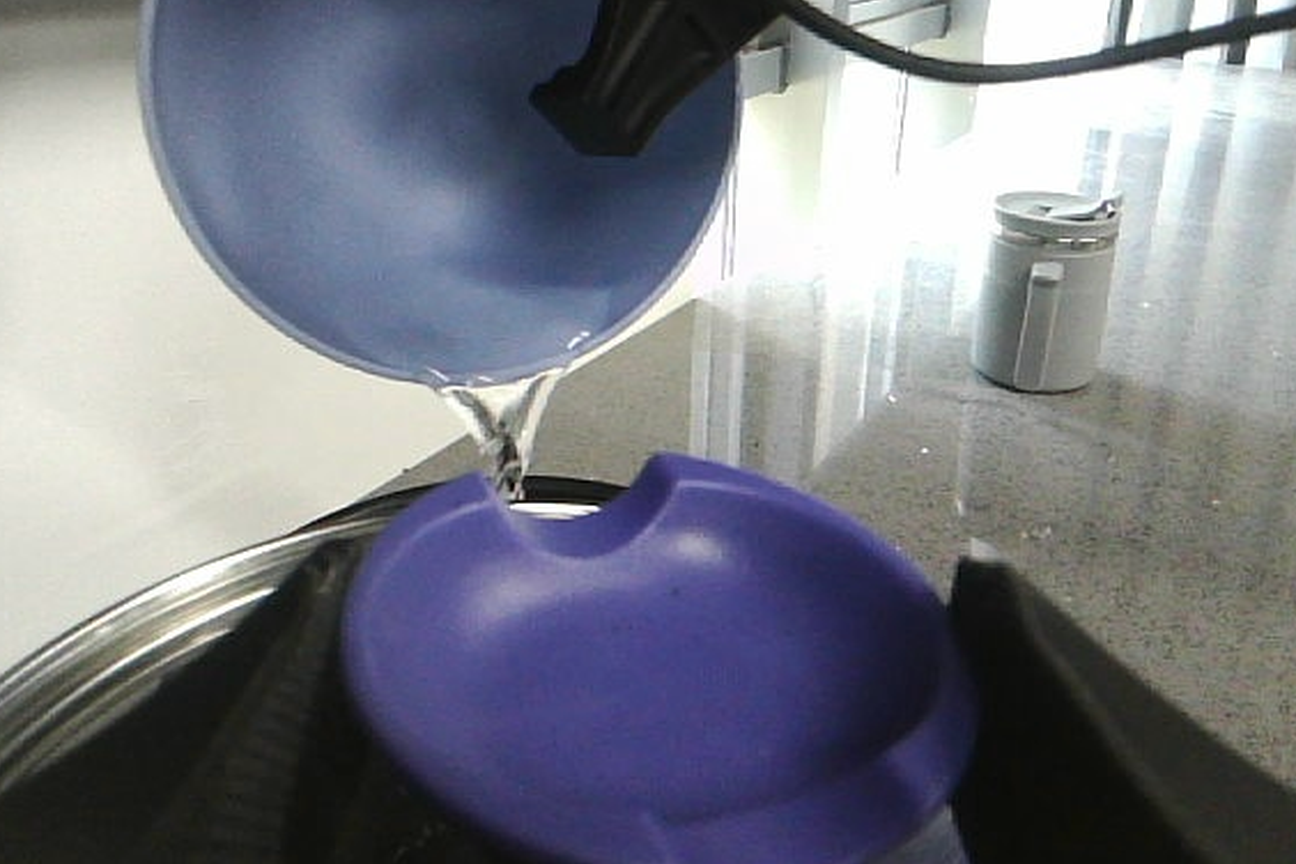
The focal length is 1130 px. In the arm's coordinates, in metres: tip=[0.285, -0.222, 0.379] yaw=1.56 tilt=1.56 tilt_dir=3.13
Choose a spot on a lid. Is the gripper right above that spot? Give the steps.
Lid: pixel (644, 699)
Spot straight below the gripper: (664, 651)
Error right in the picture ~ -0.002 m
Error up in the picture ~ -0.006 m
Picture right, in the arm's axes = (cos(yaw), sin(yaw)) = (cos(1.56), sin(1.56)) = (0.011, 1.000)
Picture up, in the arm's axes = (-sin(yaw), cos(yaw)) = (-1.000, 0.011)
Move = error right * picture right + error up * picture up = -0.002 * (0.011, 1.000) + (-0.006) * (-1.000, 0.011) = (0.006, -0.002) m
Target = tip + move = (0.285, -0.222) + (0.006, -0.002) = (0.291, -0.224) m
Distance to move = sqrt(0.006**2 + (-0.002)**2) = 0.006 m
Lined up (within 0.02 m)? 0.006 < 0.02, so yes
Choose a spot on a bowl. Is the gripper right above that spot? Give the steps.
Bowl: pixel (391, 102)
Spot straight below the gripper: (664, 651)
Error right in the picture ~ -0.070 m
Error up in the picture ~ 0.209 m
Picture right, in the arm's axes = (cos(yaw), sin(yaw)) = (cos(1.56), sin(1.56)) = (0.011, 1.000)
Picture up, in the arm's axes = (-sin(yaw), cos(yaw)) = (-1.000, 0.011)
Move = error right * picture right + error up * picture up = -0.070 * (0.011, 1.000) + 0.209 * (-1.000, 0.011) = (-0.210, -0.068) m
Target = tip + move = (0.285, -0.222) + (-0.210, -0.068) = (0.075, -0.290) m
Distance to move = sqrt((-0.210)**2 + (-0.068)**2) = 0.221 m
Lined up (within 0.02 m)? 0.221 >= 0.02, so no
